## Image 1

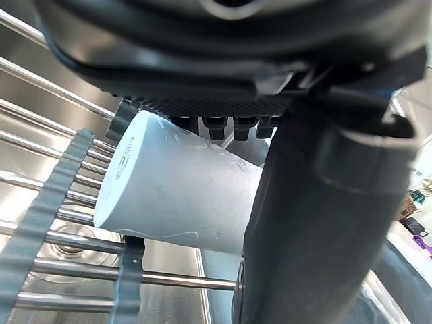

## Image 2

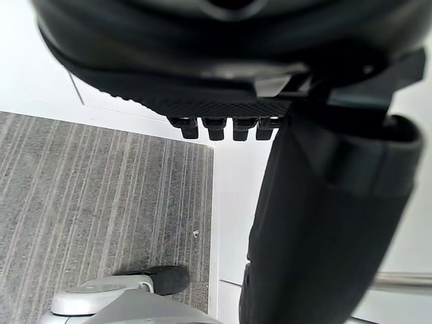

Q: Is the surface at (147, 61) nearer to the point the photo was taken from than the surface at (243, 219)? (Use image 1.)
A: yes
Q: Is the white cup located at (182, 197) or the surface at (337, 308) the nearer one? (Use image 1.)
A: the surface at (337, 308)
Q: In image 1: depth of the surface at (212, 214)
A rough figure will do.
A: Maybe 96 millimetres.
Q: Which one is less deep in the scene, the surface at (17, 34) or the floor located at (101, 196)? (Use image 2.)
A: It's the surface at (17, 34).
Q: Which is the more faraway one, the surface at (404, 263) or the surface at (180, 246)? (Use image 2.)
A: The surface at (180, 246) is further.
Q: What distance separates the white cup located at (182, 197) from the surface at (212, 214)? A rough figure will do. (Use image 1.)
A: That's roughly 17 millimetres.
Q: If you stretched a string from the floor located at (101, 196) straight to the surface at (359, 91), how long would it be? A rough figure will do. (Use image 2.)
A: It comes to 652 millimetres.
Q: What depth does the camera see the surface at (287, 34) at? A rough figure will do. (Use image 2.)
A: That's 41 millimetres.
